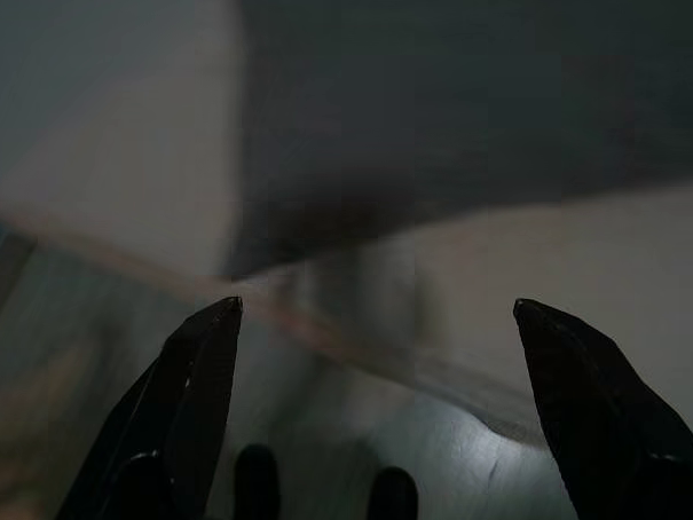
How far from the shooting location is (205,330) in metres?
0.090

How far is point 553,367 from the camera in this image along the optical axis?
3.61 inches

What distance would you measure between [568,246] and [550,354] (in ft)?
0.563

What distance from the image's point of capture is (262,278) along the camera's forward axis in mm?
293

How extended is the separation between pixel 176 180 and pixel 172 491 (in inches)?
12.01

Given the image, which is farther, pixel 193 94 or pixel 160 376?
pixel 193 94

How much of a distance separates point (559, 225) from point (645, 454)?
0.664 ft

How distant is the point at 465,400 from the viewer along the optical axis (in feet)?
0.811

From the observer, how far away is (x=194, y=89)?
1.207 feet

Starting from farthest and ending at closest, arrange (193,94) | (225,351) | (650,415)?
(193,94) → (225,351) → (650,415)

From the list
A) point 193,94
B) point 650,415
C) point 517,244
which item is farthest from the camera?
point 193,94

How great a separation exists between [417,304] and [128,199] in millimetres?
238

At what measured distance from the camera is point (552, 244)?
0.814ft

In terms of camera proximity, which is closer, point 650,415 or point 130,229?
point 650,415

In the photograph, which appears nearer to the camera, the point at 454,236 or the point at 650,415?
the point at 650,415

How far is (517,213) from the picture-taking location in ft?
0.844

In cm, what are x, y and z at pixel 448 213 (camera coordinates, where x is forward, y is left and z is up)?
(26.8, -5.9, 2.7)

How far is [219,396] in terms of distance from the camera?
93 mm

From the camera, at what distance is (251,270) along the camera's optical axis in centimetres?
29.7

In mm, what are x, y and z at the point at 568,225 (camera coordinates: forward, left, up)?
(248, -119, 19)

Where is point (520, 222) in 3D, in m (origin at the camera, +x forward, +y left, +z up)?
(0.256, -0.096, 0.021)

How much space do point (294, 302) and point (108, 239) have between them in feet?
0.554

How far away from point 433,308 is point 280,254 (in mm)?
101
